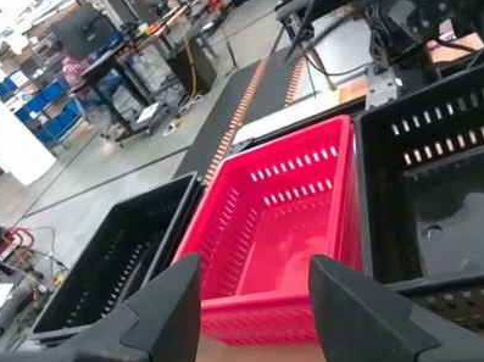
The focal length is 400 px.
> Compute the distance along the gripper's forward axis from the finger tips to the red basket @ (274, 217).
Still 208 millimeters.
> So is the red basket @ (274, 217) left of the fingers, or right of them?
The red basket @ (274, 217)? right.
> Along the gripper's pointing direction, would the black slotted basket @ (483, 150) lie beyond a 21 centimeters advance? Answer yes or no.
No
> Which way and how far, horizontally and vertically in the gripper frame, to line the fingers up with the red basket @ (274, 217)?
Move 34 millimeters right and 70 millimeters down.
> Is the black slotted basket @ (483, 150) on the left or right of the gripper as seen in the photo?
Right!
